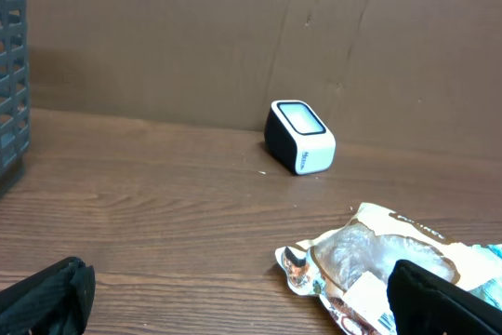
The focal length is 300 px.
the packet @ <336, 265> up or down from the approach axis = down
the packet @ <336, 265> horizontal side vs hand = right
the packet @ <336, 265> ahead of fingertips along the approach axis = 15.9 cm
